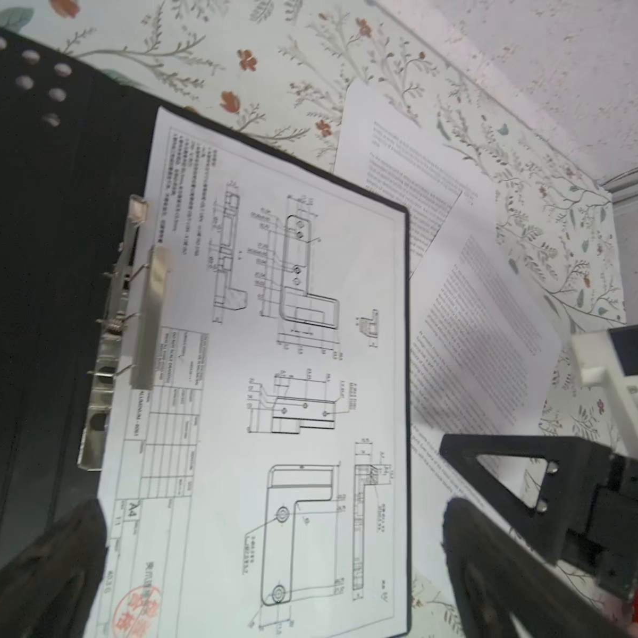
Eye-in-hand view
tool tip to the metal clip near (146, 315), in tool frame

Looks like 6.3 centimetres left, 0.9 centimetres up and 9.6 centimetres forward.

